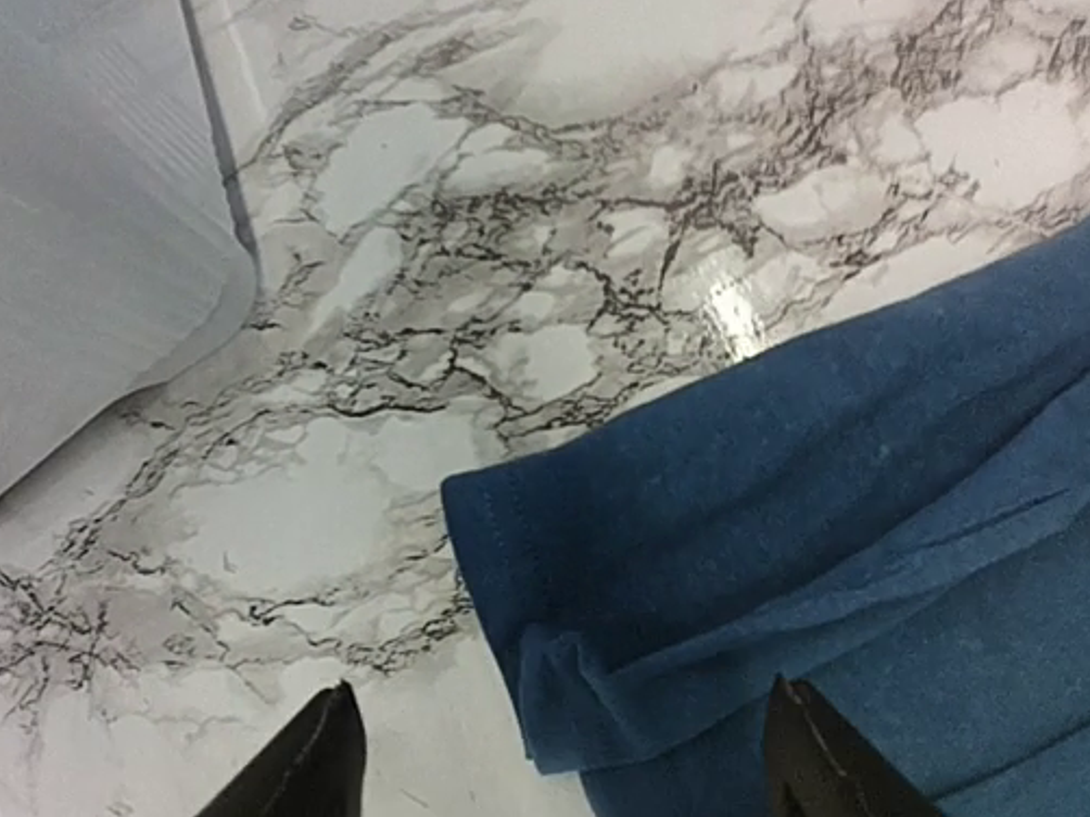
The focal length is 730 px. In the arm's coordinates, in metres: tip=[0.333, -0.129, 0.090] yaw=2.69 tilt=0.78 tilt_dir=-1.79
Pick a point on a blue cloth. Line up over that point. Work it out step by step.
Blue cloth: pixel (949, 509)
Spot straight below the gripper: (638, 663)
Gap right in the picture ≈ 0.081 m
Gap up in the picture ≈ 0.033 m
Picture right, in the arm's axes = (cos(yaw), sin(yaw)) = (cos(2.69), sin(2.69)) = (-0.900, 0.436)
Picture up, in the arm's axes = (-sin(yaw), cos(yaw)) = (-0.436, -0.900)
Move = gap right × picture right + gap up × picture up = 0.081 × (-0.900, 0.436) + 0.033 × (-0.436, -0.900) = (-0.087, 0.006) m
Target = tip + move = (0.333, -0.129) + (-0.087, 0.006) = (0.246, -0.123) m
Distance to move = √((-0.087)² + 0.006²) = 0.087 m
Lined up already (within 0.02 m)? 0.087 ≥ 0.02, so no
